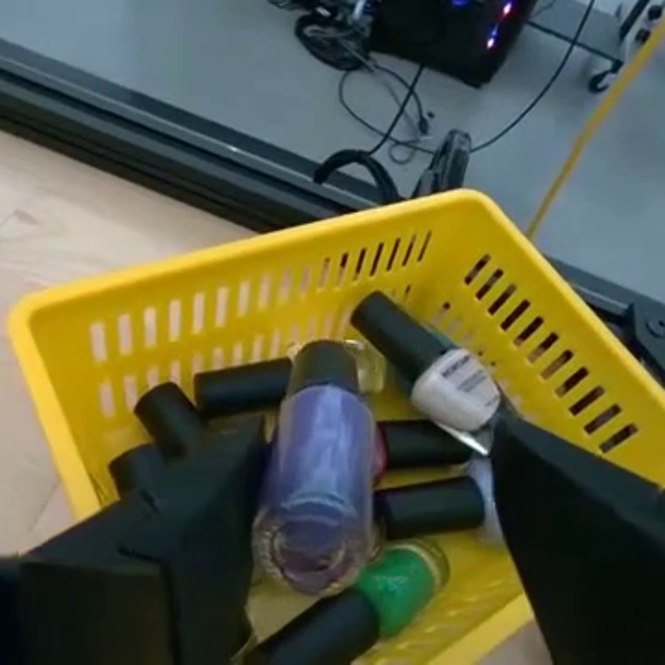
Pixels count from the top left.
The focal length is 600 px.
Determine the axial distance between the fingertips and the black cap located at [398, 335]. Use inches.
3.4 in
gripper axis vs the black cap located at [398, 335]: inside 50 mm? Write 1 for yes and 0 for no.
1
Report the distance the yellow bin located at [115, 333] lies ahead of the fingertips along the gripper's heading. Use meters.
0.049 m
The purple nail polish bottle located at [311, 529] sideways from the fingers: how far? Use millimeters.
left: 11 mm
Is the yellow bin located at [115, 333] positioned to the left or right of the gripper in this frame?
left
